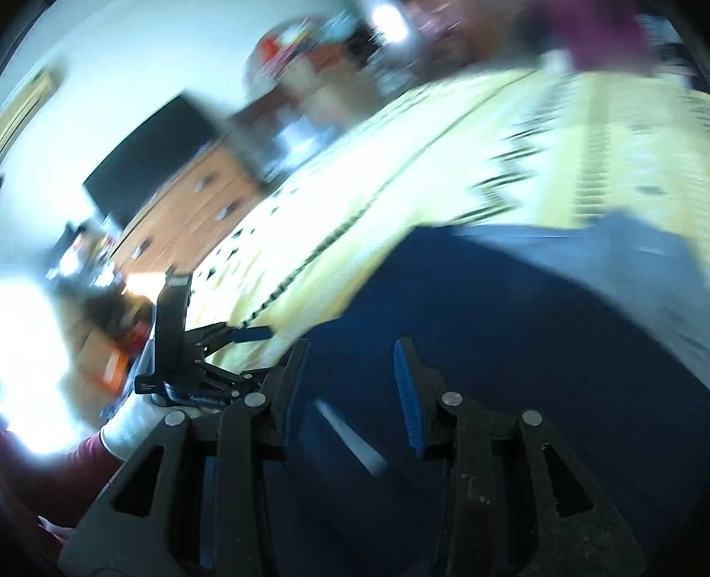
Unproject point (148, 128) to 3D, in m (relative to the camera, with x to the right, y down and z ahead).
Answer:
(-1.114, -0.853, 1.001)

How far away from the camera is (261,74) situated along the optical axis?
1.338 meters

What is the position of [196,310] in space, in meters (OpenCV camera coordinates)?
(-0.343, 0.061, 0.534)

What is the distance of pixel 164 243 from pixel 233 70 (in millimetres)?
1244

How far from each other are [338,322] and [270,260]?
251 millimetres

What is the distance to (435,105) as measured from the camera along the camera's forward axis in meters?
0.727

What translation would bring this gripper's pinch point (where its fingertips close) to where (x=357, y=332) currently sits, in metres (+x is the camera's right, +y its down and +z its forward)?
(0.006, 0.014, 0.152)

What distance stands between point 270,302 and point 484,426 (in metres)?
0.378

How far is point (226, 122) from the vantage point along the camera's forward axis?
1.338m

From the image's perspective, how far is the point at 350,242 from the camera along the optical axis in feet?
1.340

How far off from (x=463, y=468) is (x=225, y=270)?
0.636 meters

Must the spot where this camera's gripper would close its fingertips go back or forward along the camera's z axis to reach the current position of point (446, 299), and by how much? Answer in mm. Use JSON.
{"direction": "forward", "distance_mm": 120}

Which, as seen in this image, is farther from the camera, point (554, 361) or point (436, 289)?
point (436, 289)

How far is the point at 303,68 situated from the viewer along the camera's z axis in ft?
4.024

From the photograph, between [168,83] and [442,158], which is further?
[168,83]

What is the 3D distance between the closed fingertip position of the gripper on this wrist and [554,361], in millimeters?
153

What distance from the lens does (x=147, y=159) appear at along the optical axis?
1.016m

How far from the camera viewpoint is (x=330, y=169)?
0.694 metres

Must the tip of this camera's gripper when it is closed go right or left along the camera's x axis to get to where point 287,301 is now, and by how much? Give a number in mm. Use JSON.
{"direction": "left", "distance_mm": 92}

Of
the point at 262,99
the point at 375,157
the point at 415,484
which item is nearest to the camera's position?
the point at 415,484

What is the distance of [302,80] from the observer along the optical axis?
50.77 inches

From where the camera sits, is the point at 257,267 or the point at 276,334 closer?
the point at 276,334

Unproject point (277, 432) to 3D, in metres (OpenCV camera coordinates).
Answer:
(-0.020, 0.041, 0.065)

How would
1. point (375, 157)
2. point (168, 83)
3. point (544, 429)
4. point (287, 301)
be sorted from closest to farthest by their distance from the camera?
point (544, 429)
point (287, 301)
point (375, 157)
point (168, 83)

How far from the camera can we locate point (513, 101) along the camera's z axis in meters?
0.516

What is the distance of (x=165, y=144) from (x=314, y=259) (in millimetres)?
1348

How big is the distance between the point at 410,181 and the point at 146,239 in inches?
46.68
